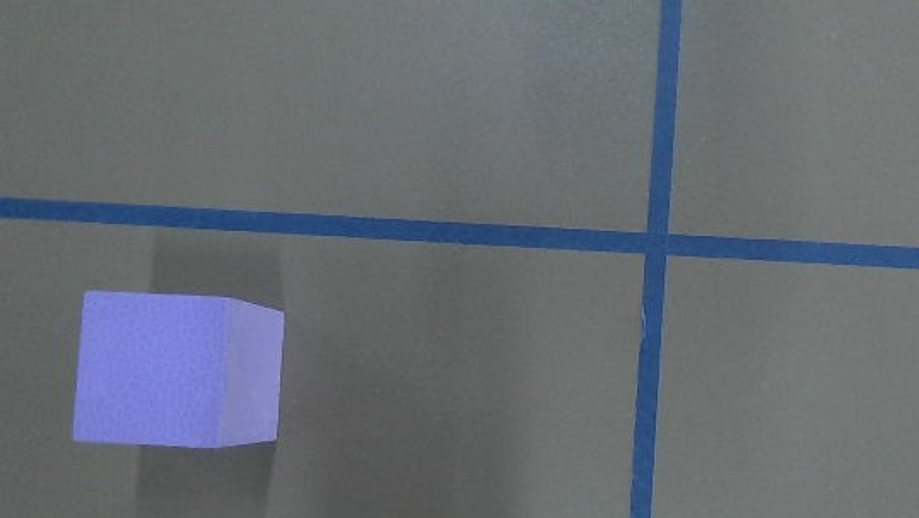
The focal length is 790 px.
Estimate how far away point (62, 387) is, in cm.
37.9
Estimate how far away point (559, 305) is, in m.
0.37
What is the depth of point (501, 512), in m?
0.37
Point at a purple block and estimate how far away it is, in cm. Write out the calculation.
Position in the image: (173, 370)
Edges: (174, 447), (182, 294)
Apparent size = sqrt((182 - 174)^2 + (447 - 294)^2) = 153 px
Physical size ≈ 6.1 cm
Distance = focal length * physical size / apparent size = 790 * 6.1 / 153 = 31.5 cm
